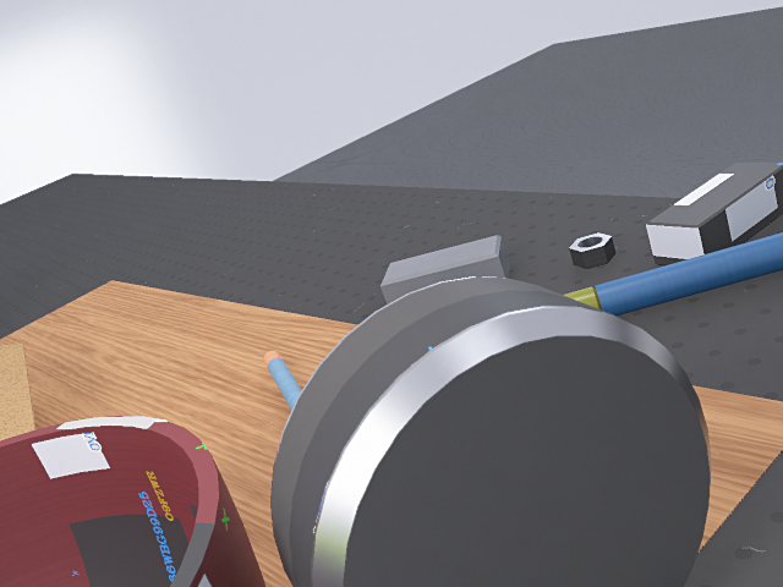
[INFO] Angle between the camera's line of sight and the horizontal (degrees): 21°
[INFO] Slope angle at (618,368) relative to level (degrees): 90°
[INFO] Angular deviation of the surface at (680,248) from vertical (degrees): 0°
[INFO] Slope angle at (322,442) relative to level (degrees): 43°
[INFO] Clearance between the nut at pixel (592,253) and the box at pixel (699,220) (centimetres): 2.3 cm
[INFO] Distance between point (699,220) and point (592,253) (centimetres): 5.0 cm
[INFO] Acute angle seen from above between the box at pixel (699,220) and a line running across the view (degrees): 36°
